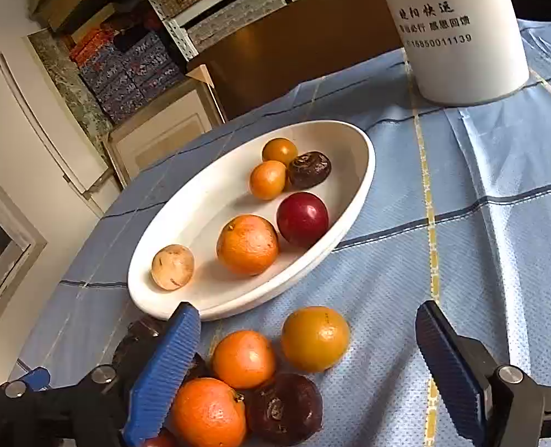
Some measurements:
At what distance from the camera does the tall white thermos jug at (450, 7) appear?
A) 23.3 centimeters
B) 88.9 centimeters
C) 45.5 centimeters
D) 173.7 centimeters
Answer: A)
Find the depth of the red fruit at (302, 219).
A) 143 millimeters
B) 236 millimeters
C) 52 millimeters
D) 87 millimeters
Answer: B)
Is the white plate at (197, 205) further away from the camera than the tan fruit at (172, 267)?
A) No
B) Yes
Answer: B)
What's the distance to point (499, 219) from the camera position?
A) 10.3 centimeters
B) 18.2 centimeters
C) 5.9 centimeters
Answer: B)
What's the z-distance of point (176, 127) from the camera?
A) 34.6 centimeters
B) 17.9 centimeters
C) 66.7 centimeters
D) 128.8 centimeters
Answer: D)
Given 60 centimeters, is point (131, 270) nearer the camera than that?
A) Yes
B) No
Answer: A)
